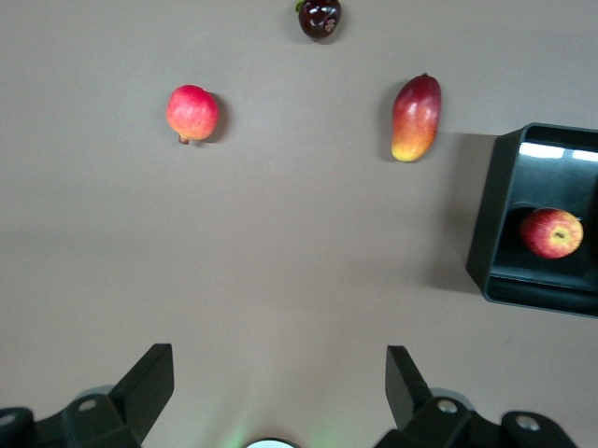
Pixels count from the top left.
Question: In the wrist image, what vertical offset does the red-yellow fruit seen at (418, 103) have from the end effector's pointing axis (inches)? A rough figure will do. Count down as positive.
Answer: -8

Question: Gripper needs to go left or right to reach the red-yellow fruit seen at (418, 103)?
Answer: right

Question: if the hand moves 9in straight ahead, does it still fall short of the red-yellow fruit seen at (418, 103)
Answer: yes

